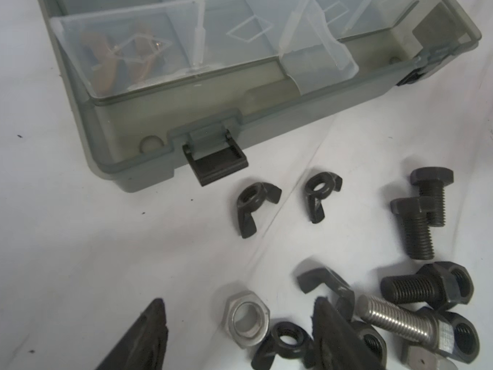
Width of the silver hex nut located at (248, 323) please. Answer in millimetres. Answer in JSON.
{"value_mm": 24}

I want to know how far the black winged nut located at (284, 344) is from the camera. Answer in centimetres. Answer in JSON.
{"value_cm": 13.0}

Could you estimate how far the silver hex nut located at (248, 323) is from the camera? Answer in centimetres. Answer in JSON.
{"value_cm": 13.6}

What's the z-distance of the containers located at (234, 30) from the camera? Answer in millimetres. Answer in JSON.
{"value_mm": 158}

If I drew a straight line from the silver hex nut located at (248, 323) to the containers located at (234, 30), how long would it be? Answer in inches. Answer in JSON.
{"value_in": 6.6}

